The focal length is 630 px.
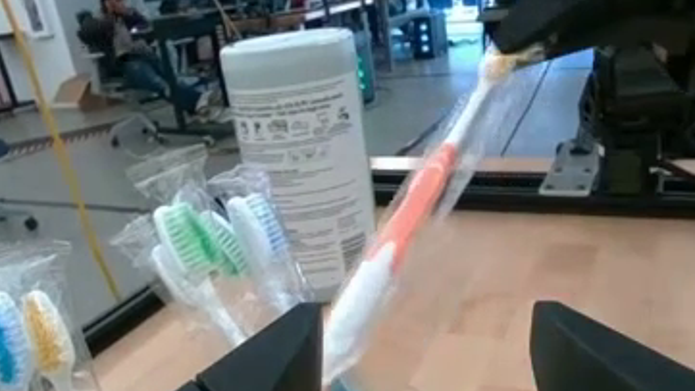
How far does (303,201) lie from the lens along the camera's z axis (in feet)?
1.606

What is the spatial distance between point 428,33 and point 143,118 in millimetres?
2437

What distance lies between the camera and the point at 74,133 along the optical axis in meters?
5.254

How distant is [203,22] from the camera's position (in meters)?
4.677

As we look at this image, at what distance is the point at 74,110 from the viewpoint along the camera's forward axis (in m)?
5.580

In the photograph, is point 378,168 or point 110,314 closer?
point 110,314

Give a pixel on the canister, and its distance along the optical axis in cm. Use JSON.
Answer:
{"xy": [301, 151], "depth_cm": 47.6}

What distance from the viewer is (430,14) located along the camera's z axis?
5.168 meters

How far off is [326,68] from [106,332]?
276 mm

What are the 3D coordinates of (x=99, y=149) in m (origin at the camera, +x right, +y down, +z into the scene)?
(-1.916, -0.355, 4.880)

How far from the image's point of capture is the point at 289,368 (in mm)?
79

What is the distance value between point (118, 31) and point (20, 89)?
51.73 inches

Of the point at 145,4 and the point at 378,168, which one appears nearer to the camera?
the point at 378,168

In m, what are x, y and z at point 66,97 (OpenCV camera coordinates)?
(-2.482, -0.866, 5.598)

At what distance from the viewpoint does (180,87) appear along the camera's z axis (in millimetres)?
4785

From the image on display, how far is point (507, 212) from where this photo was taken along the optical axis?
0.645 metres

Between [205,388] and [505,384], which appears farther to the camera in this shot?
[505,384]

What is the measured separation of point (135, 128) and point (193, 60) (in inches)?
29.38
